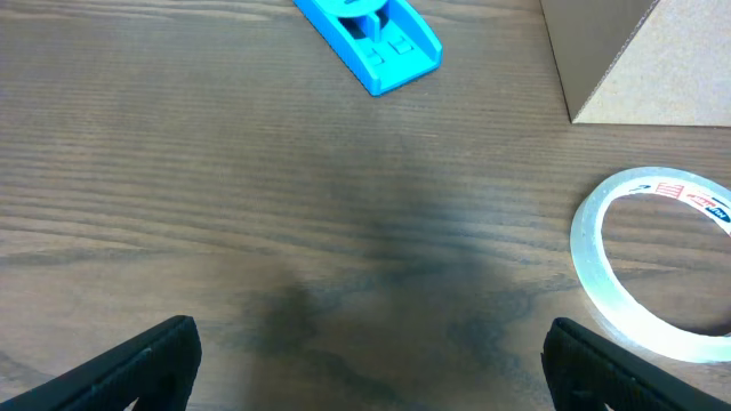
<question>Please identify which of pixel 456,328 and pixel 114,385 is nearest the camera.</question>
<answer>pixel 114,385</answer>
<question>i need the depth for pixel 58,186</question>
<answer>208 millimetres</answer>
<question>What distance is there between pixel 86,128 and pixel 58,186?</question>
<answer>42 millimetres</answer>
<question>For this image, determine the depth of pixel 86,128.</question>
<answer>227 millimetres</answer>
